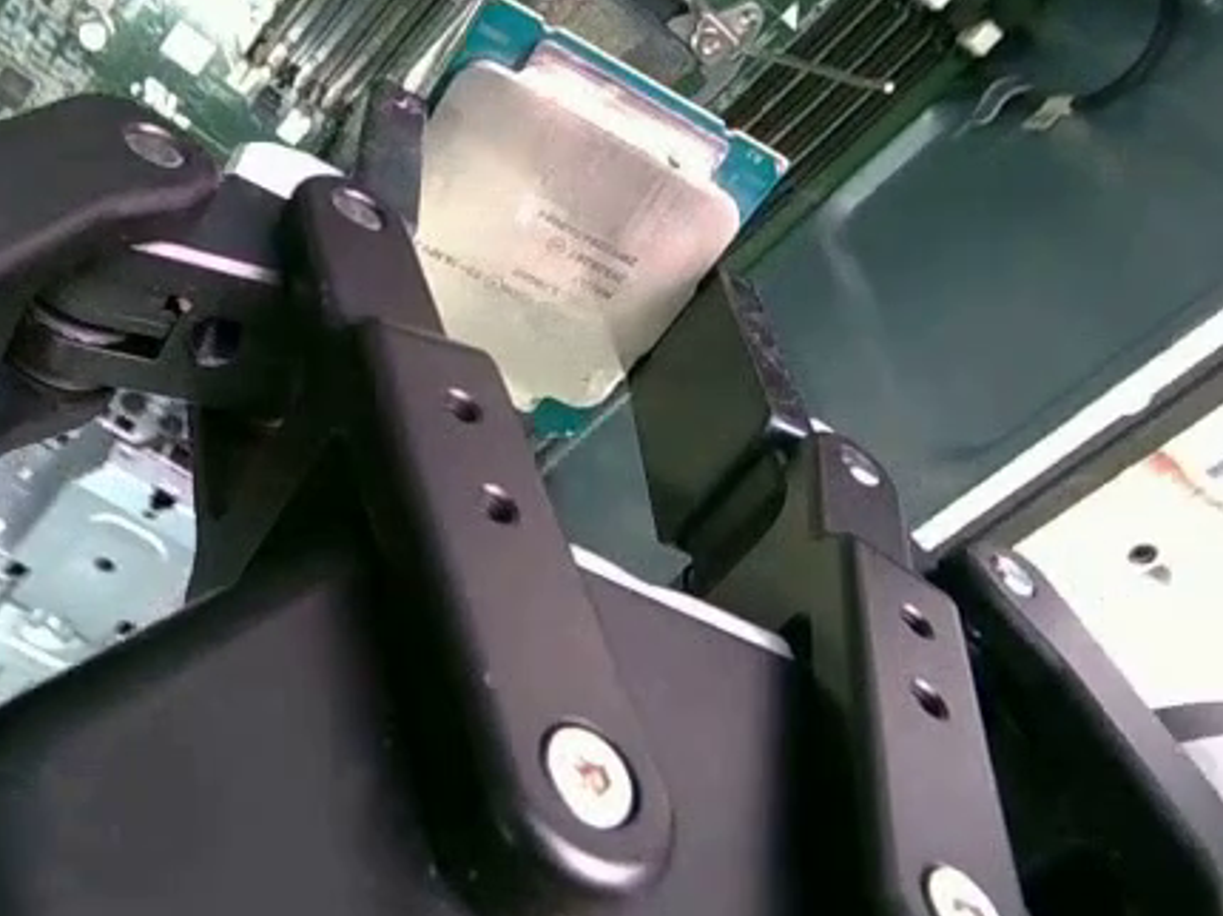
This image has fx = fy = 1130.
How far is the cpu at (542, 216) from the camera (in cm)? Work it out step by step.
Real size ≈ 4.3 cm
Opposite edges: (421, 143), (687, 303)
Size in the image = √((687 - 421)² + (303 - 143)²) = 310 px
Depth = focal length · real size / size in the image = 1130 · 4.3 / 310 = 15.7 cm
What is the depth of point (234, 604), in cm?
7.3
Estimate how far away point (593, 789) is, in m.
0.064
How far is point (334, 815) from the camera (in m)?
0.062
